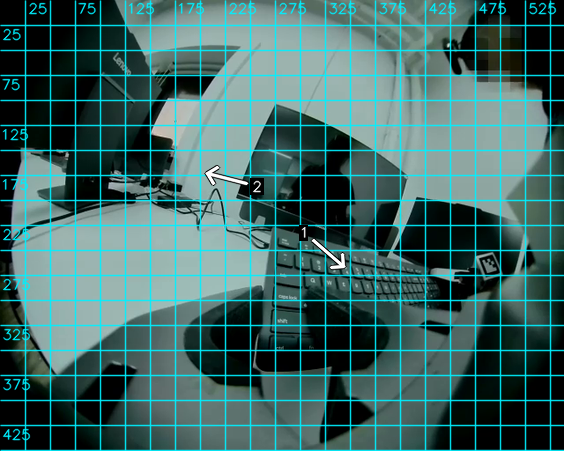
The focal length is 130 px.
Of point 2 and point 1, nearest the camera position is point 1.
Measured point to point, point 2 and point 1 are 0.71 m apart.
